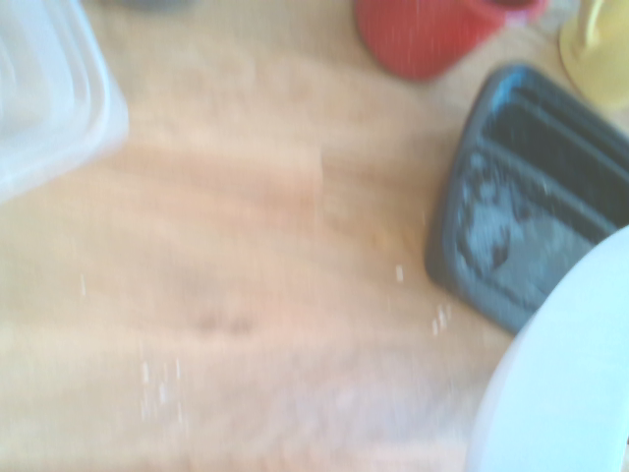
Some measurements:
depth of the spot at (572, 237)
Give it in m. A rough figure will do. 0.37
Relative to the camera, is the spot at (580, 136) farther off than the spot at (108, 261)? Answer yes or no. yes
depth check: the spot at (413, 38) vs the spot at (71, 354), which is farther spot at (413, 38)
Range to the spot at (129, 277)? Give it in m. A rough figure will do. 0.27
